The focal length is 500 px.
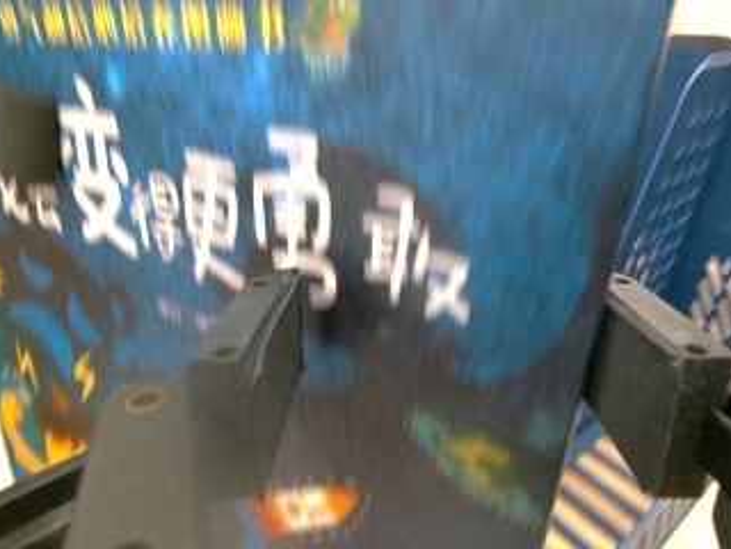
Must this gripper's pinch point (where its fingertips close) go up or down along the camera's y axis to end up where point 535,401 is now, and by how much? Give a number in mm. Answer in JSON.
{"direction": "down", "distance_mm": 18}

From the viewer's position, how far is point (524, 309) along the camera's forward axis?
9.6 cm

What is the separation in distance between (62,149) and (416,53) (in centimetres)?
11.1

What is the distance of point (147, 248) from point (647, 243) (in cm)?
29.5

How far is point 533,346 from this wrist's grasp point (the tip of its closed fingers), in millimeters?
25

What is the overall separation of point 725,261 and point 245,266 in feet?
1.188

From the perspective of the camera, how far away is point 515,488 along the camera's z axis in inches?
4.34

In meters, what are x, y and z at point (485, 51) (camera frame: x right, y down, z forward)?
(0.021, -0.039, 0.086)

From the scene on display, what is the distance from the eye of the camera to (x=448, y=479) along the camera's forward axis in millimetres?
118

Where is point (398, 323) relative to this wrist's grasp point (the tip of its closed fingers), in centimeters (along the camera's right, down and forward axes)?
(-0.7, 0.3, -0.1)

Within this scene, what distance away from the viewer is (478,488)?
11.5 centimetres

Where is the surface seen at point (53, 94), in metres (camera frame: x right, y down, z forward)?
(-0.087, -0.050, 0.141)

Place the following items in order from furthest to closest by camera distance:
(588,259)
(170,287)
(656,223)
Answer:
(656,223)
(170,287)
(588,259)

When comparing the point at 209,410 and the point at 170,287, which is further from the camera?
the point at 170,287

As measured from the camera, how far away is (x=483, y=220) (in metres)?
0.094

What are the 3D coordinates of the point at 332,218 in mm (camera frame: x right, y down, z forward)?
(-7, -12, 110)

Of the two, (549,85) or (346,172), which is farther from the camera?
(346,172)

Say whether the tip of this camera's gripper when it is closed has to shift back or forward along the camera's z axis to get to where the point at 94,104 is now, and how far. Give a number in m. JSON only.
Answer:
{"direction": "forward", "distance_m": 0.023}

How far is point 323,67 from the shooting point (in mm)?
100

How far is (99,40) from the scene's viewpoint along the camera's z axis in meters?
0.128

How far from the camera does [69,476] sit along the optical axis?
0.070 m

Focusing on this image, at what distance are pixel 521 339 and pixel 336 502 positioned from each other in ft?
0.249

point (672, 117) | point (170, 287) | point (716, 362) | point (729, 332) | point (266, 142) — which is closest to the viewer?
point (716, 362)

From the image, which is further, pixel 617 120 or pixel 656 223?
pixel 656 223

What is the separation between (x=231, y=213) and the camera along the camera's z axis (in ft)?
0.400

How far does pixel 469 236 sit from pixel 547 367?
30 mm

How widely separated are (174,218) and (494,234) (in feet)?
0.275
